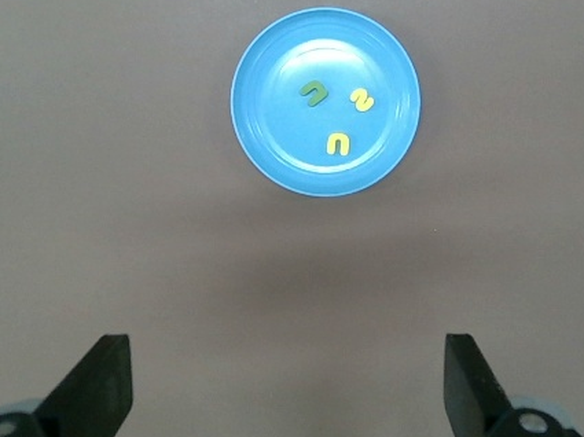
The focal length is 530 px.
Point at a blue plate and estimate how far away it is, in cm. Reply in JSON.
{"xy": [326, 87], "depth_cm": 57.1}
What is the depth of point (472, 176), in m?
0.589
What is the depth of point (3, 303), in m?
0.614
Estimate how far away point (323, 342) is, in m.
0.617
